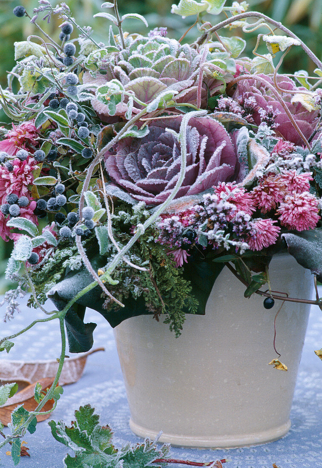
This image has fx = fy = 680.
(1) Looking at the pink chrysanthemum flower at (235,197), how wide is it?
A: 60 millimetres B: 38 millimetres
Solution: B
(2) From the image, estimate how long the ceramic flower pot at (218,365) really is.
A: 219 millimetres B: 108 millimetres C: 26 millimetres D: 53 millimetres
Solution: A
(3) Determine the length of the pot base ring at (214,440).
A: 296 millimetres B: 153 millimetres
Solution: B
